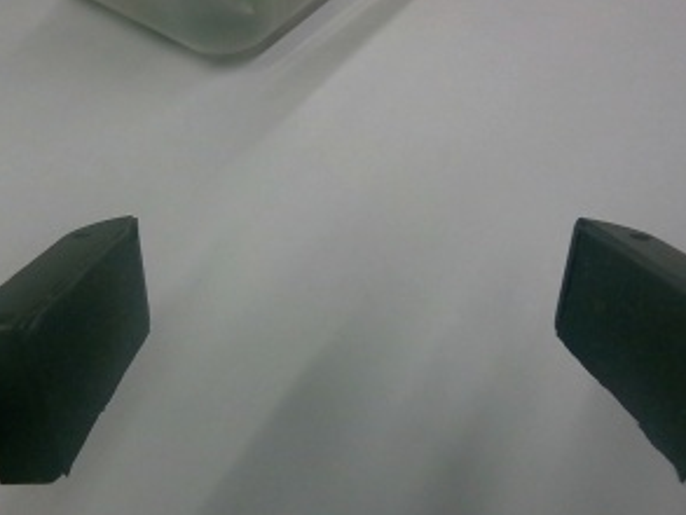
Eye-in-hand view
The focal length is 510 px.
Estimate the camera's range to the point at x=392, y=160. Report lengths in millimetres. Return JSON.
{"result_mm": 172}

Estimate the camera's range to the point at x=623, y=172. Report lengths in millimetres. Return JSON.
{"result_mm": 163}

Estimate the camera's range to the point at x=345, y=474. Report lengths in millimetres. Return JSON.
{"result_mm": 119}

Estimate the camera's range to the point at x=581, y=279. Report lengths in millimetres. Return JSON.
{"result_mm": 95}

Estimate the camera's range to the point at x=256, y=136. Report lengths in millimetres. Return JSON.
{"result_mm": 182}

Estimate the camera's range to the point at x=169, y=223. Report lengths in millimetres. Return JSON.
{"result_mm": 163}

